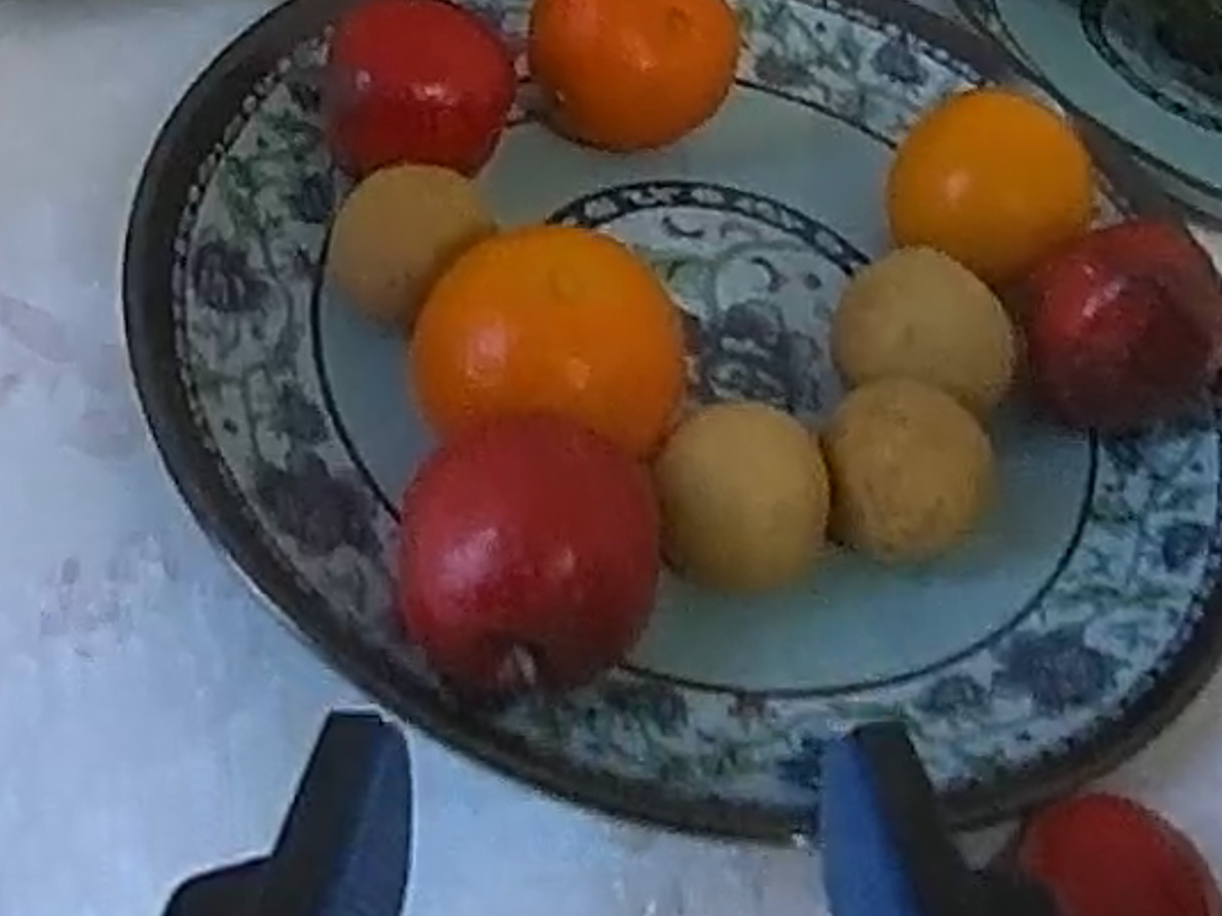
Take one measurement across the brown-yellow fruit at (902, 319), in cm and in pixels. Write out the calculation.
Physical size ≈ 2.6 cm
Opposite edges: (839, 305), (1015, 344)
Size in pixels = sqrt((1015 - 839)^2 + (344 - 305)^2) = 180 px
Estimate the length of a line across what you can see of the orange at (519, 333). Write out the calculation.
Physical size ≈ 3.4 cm
Opposite edges: (415, 323), (683, 351)
Size in pixels = sqrt((683 - 415)^2 + (351 - 323)^2) = 269 px
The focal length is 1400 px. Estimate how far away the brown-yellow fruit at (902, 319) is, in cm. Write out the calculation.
Depth = focal length * physical size / size in pixels = 1400 * 2.6 / 180 = 20.2 cm
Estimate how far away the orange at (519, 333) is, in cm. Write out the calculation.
Depth = focal length * physical size / size in pixels = 1400 * 3.4 / 269 = 17.7 cm
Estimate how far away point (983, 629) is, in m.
0.188
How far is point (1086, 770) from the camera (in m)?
0.161
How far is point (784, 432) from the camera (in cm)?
17.7
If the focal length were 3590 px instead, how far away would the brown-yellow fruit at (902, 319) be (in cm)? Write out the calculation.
Depth = focal length * physical size / size in pixels = 3590 * 2.6 / 180 = 51.9 cm
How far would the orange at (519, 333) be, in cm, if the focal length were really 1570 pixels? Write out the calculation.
Depth = focal length * physical size / size in pixels = 1570 * 3.4 / 269 = 19.8 cm
